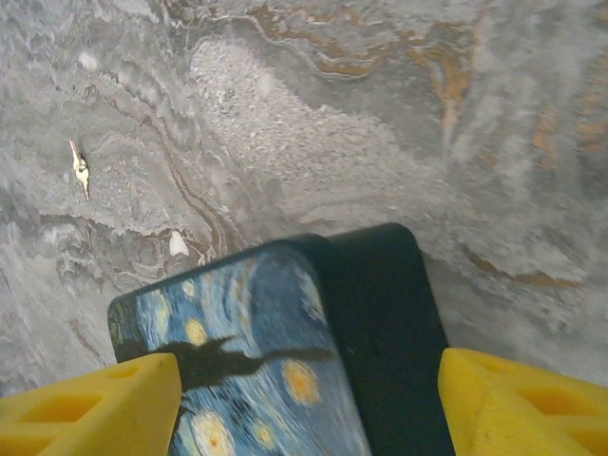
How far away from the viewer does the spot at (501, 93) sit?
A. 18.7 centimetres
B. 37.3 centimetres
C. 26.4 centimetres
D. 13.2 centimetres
D. 13.2 centimetres
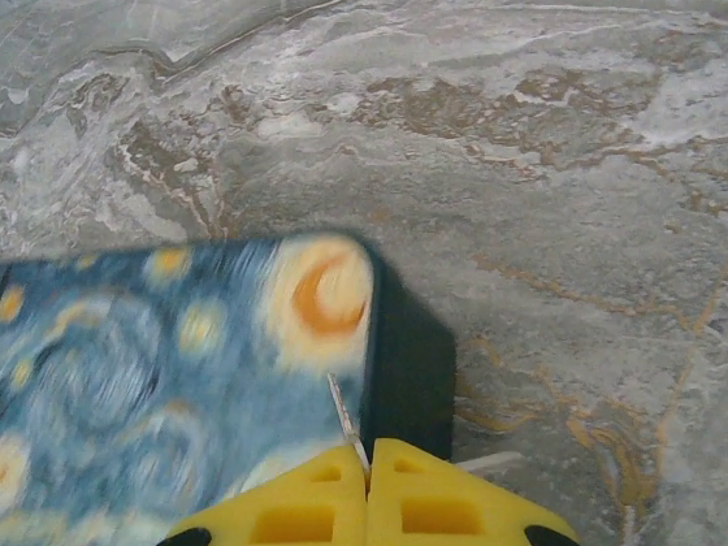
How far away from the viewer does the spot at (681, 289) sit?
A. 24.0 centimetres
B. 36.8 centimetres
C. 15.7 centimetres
C. 15.7 centimetres
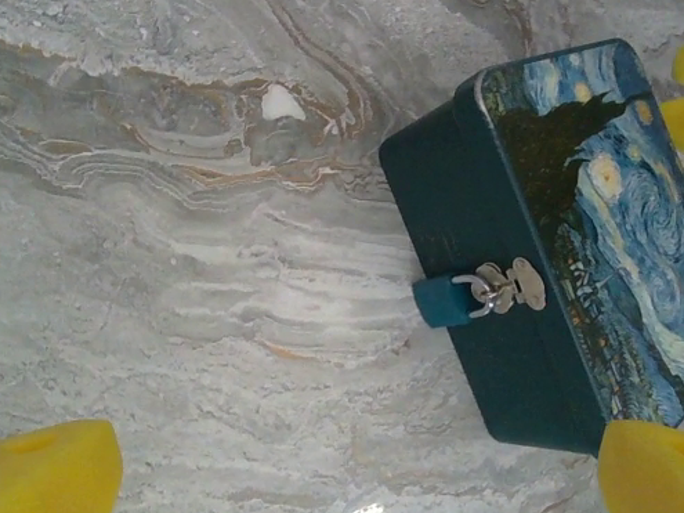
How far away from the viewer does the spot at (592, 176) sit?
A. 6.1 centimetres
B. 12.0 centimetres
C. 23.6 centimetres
C. 23.6 centimetres
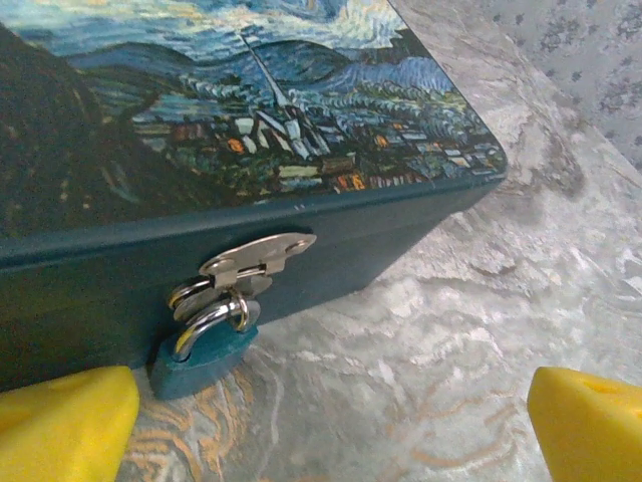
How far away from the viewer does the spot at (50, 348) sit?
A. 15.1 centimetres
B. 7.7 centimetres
B. 7.7 centimetres
